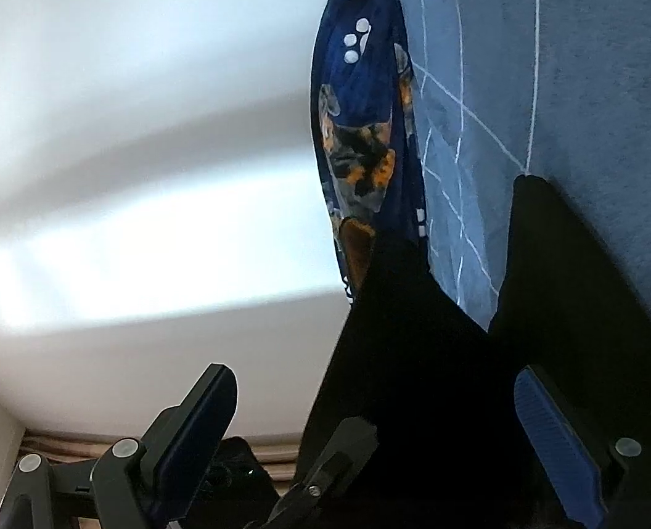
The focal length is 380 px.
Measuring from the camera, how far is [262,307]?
98.2cm

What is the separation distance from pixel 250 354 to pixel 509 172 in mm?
1000

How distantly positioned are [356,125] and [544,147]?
382mm

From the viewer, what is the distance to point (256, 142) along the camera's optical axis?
2.324 feet

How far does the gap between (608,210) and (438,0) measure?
272 millimetres

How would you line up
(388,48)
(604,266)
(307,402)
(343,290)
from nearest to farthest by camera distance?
1. (604,266)
2. (388,48)
3. (343,290)
4. (307,402)

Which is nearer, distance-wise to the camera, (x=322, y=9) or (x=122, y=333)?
(x=322, y=9)

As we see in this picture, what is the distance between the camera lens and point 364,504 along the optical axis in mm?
161

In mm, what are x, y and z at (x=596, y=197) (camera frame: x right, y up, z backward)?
(114, 29, -129)

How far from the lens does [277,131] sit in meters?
0.695

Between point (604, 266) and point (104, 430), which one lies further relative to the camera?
point (104, 430)

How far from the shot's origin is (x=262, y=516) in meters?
0.199

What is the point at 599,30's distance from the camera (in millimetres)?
95

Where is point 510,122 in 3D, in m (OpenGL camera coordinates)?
(0.113, 0.089, -0.204)

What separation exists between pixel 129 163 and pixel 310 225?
429 mm

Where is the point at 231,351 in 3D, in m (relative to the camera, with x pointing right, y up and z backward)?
(-0.285, -0.258, -1.096)

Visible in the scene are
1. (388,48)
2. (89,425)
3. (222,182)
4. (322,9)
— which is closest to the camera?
(388,48)

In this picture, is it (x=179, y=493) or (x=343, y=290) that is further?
(x=343, y=290)

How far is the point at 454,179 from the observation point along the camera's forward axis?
0.363 metres

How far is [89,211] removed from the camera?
31.11 inches

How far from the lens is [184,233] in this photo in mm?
838

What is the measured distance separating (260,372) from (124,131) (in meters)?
0.811

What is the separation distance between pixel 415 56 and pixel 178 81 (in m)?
0.453
